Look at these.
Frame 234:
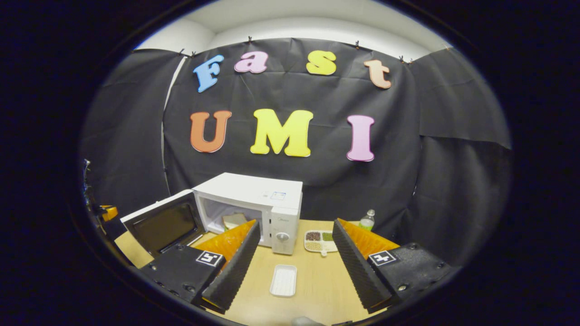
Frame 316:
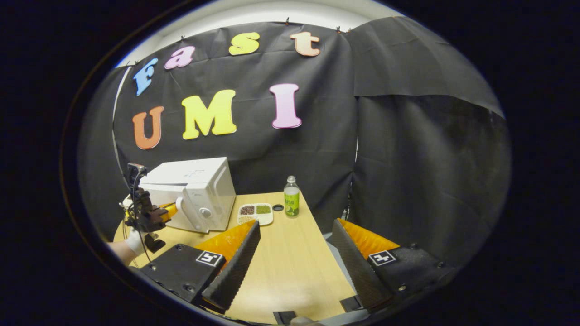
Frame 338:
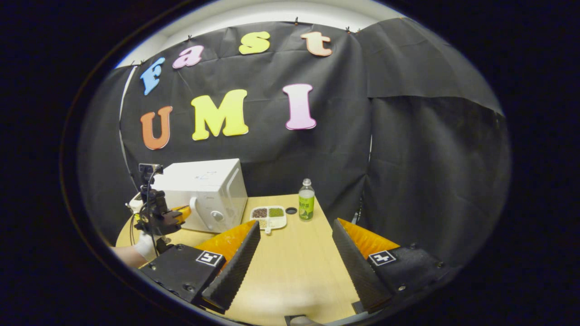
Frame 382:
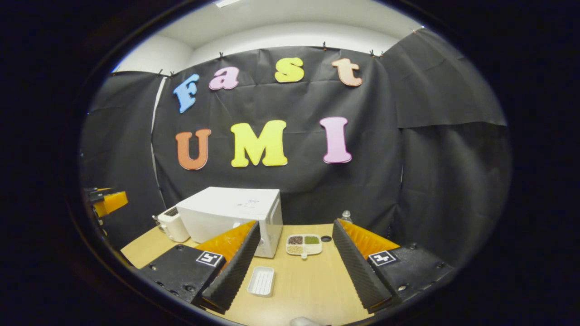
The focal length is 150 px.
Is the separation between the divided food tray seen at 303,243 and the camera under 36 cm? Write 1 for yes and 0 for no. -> 0
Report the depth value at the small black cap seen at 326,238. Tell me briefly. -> Roughly 63.8 cm from the viewpoint.
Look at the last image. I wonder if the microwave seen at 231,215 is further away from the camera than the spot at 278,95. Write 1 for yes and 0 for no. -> 0
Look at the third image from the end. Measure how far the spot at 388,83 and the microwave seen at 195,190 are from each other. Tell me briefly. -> My estimate is 98.4 cm.
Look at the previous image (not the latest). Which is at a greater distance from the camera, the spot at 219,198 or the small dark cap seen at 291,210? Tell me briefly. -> The small dark cap seen at 291,210, it's more distant.
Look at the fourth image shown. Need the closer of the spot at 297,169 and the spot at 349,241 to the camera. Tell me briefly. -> The spot at 349,241 is closer to the camera.
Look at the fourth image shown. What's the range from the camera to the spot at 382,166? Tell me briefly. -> Looks like 79.7 cm.
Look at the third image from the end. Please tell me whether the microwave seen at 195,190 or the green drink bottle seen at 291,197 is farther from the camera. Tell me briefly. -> That's the green drink bottle.
